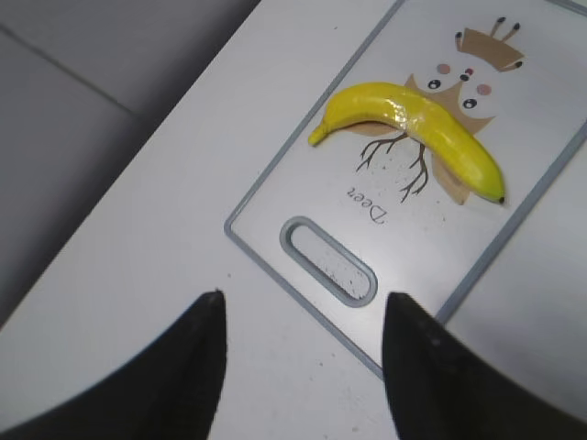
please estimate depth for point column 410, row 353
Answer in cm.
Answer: It's roughly 9.5 centimetres from the lens.
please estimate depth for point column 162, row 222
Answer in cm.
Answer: It's roughly 49.9 centimetres from the lens.
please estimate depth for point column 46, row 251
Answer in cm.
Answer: It's roughly 55.9 centimetres from the lens.
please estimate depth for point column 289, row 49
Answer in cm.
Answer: It's roughly 50.0 centimetres from the lens.
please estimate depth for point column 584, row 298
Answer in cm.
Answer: It's roughly 34.6 centimetres from the lens.
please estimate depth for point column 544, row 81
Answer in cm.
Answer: It's roughly 39.3 centimetres from the lens.
